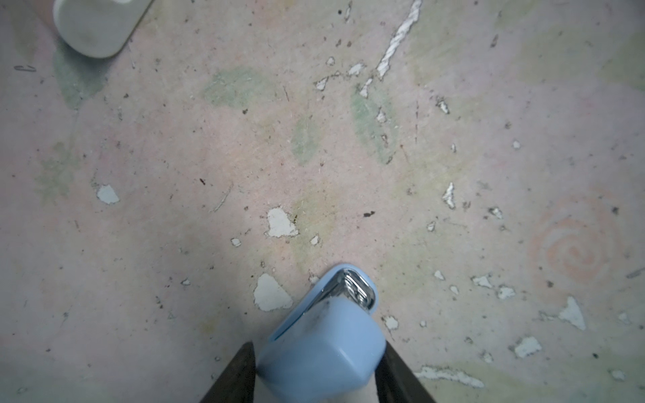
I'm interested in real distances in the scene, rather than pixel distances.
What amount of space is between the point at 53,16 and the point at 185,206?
0.266 ft

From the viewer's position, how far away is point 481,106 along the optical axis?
9.9 cm

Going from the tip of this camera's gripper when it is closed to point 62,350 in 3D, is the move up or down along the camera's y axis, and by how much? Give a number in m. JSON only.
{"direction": "down", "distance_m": 0.022}

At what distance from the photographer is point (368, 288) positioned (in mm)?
112

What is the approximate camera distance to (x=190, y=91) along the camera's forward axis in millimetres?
110

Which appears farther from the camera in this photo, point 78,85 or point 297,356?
point 78,85

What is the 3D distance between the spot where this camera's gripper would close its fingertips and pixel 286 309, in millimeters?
28

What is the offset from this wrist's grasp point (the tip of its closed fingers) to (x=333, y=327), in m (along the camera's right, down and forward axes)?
(0.007, -0.017, -0.018)

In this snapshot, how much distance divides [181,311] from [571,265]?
193 mm

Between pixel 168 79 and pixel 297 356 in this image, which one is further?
pixel 168 79

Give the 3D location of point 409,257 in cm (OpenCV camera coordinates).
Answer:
(4.6, 1.7, 10.9)

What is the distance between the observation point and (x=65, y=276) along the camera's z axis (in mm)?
129

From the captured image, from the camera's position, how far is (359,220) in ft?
0.359

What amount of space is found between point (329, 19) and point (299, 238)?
95 mm

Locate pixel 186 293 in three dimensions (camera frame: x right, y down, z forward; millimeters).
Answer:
(-69, 37, 123)

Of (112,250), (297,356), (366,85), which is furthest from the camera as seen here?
(112,250)

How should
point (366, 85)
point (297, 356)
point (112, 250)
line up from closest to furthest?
1. point (297, 356)
2. point (366, 85)
3. point (112, 250)

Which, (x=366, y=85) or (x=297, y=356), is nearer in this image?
(x=297, y=356)

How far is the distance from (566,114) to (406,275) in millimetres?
93

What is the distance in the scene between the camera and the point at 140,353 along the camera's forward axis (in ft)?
0.426

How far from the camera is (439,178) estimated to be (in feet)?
0.341

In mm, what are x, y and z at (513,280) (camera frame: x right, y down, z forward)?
(94, 27, 106)

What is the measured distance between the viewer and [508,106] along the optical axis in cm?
9.8

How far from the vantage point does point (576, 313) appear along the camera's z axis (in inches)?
4.13

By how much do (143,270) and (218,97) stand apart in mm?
94

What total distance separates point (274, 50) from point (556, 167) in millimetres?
135

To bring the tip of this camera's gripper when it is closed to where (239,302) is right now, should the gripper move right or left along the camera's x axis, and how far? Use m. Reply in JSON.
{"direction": "left", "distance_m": 0.039}
